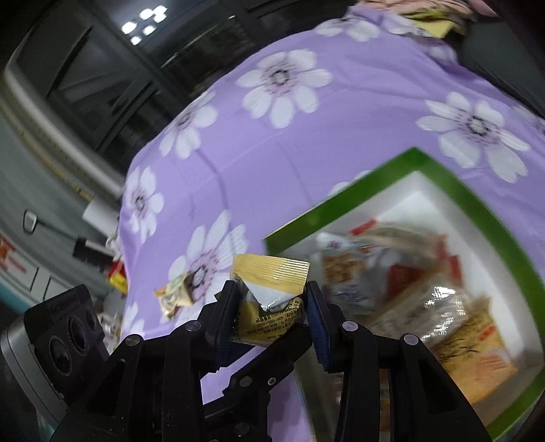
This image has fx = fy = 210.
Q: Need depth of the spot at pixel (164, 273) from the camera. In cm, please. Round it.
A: 44 centimeters.
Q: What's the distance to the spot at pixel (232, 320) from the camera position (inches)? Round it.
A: Roughly 4 inches.
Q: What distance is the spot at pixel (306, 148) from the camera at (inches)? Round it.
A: It's roughly 15 inches from the lens.
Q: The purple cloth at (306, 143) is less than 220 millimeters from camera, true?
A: no
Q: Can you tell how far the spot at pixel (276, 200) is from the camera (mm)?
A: 361 millimeters.
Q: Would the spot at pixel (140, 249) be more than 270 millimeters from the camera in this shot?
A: yes
